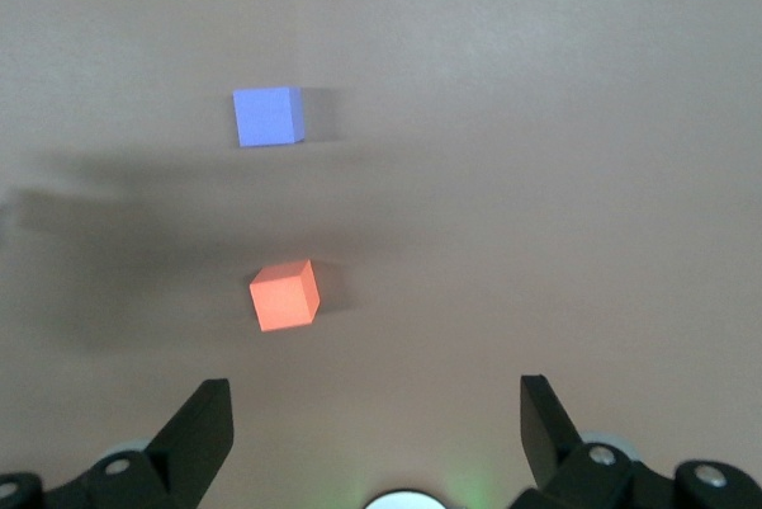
On the horizontal axis of the image, the orange block at pixel 283,290 is positioned relative to the gripper on the left.
The orange block at pixel 283,290 is the target; the vertical direction the sky-blue block at pixel 269,112 needs to travel in the image is down.
Best lateral move for the gripper to clear the sky-blue block at pixel 269,112: right.
